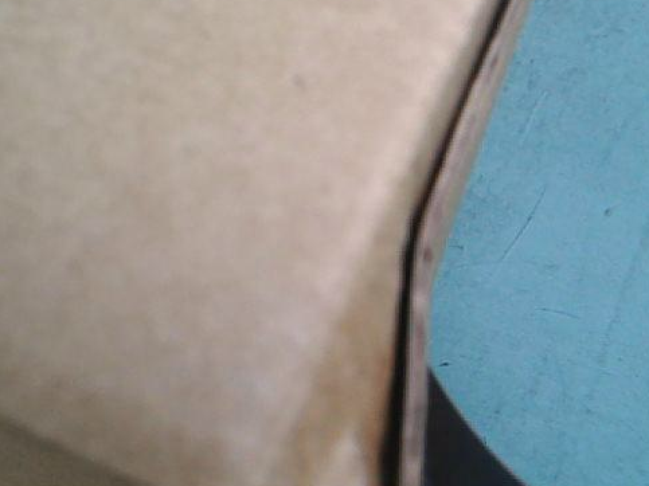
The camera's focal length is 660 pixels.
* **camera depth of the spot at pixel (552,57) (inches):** 13.1
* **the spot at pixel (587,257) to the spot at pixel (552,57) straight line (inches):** 4.1
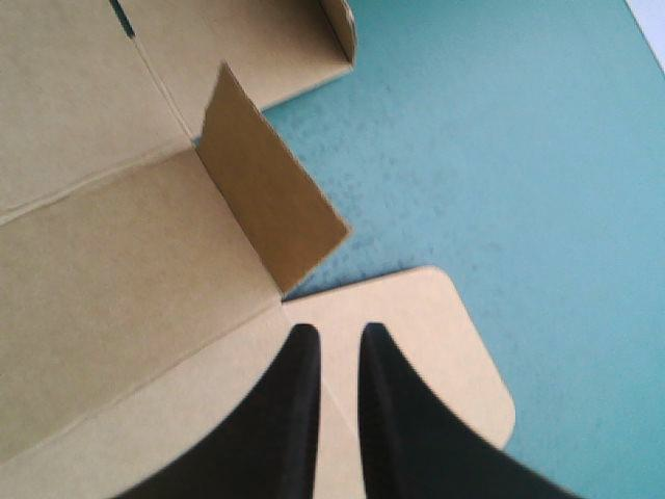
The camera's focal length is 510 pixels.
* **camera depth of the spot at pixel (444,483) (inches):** 2.4
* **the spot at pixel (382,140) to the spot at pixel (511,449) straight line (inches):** 8.3
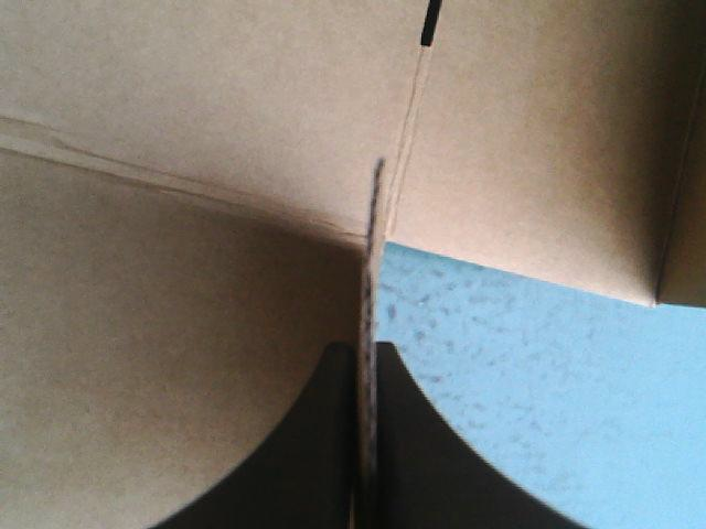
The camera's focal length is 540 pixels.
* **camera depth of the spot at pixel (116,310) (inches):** 6.2
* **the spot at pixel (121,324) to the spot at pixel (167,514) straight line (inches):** 2.4
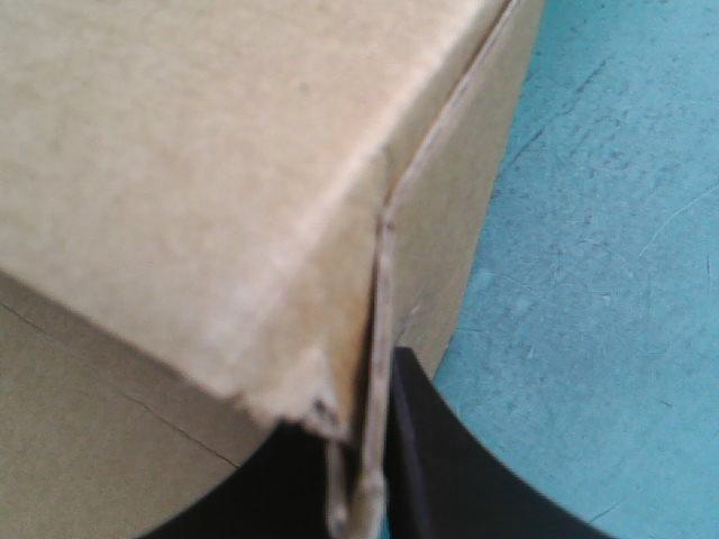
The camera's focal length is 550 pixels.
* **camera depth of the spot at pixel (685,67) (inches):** 11.5
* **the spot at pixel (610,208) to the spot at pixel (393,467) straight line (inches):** 8.7
